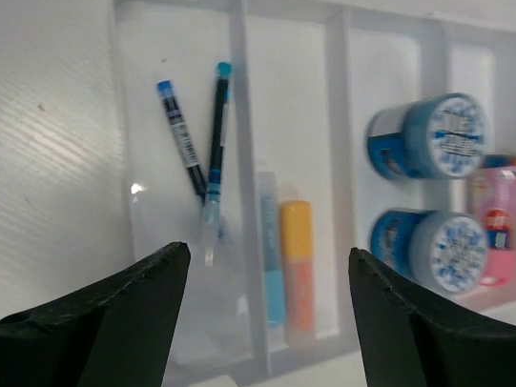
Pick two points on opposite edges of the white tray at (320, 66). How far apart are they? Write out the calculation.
Real size ≈ 28.6 cm
Edge pixels: (298, 365), (325, 3)
Size in pixels = √((325 - 298)² + (365 - 3)²) = 363 px
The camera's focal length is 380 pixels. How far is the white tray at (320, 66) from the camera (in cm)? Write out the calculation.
Distance from the camera = focal length · real size / size in pixels = 380 · 28.6 / 363 = 29.9 cm
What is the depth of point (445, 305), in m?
0.088
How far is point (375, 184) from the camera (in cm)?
33.2
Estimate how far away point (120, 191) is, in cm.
24.3
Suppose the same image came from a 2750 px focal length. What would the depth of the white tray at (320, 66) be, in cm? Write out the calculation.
Distance from the camera = focal length · real size / size in pixels = 2750 · 28.6 / 363 = 216.7 cm
